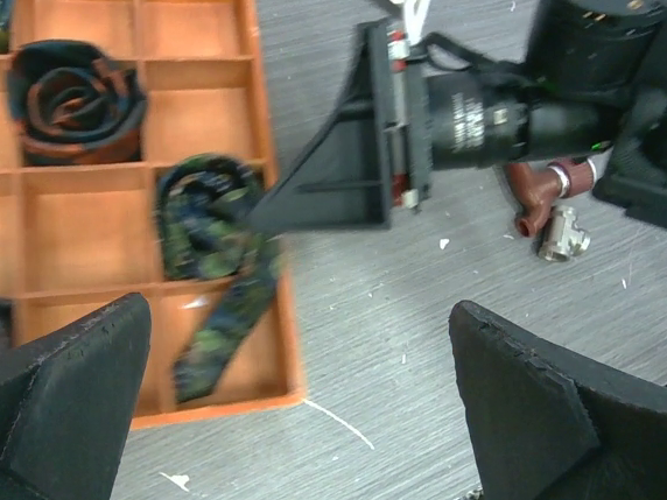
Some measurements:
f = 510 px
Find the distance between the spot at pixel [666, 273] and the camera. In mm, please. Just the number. 498
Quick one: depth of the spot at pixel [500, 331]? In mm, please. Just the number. 115
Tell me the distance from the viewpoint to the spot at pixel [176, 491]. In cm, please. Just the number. 34
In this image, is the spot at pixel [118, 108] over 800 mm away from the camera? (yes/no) no
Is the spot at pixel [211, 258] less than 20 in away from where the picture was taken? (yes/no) yes
